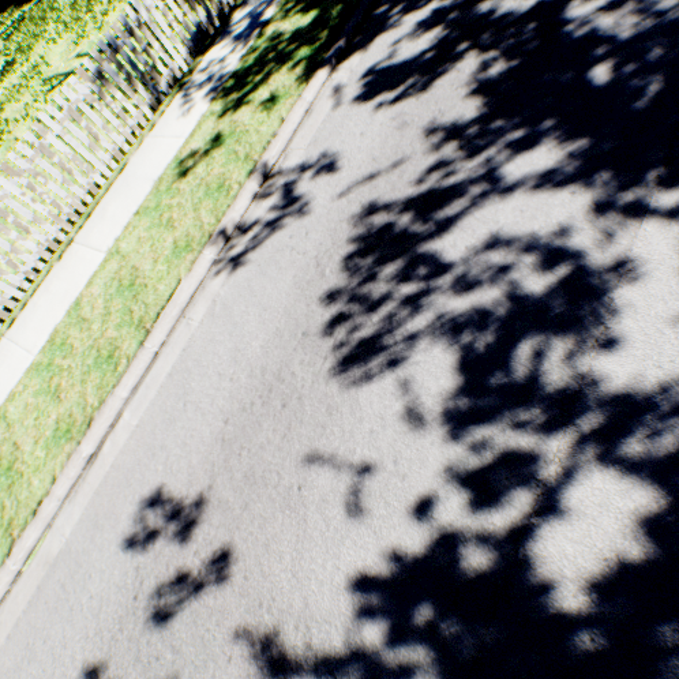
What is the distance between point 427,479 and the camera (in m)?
3.30

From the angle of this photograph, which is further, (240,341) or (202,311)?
(202,311)

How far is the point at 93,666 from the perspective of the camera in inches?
151

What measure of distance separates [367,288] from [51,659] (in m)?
4.60

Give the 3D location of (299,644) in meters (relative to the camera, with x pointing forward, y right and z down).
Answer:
(3.17, -0.29, 2.26)

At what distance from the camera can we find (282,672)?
3.13m

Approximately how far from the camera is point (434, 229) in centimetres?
433

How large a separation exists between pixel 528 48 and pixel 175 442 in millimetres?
5753

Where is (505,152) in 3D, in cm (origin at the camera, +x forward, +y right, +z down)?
(438, 167, -187)

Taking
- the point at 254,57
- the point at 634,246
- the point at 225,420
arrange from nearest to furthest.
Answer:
the point at 634,246, the point at 225,420, the point at 254,57

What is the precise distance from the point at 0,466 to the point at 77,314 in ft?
7.02

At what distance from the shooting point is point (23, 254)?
7.10 m

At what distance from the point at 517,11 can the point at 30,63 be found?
1473 cm

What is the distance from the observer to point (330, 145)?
5.66 m

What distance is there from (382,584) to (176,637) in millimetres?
1889

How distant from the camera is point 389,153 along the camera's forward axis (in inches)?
201

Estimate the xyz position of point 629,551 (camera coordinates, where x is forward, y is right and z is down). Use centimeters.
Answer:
(259, 179, 131)

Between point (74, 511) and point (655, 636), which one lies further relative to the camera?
point (74, 511)

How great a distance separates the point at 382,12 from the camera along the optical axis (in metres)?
6.52

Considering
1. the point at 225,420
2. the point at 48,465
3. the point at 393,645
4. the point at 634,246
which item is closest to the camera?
the point at 393,645

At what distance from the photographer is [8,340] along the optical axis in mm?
6762

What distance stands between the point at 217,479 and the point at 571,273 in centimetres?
363

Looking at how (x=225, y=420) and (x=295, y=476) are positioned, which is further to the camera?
(x=225, y=420)
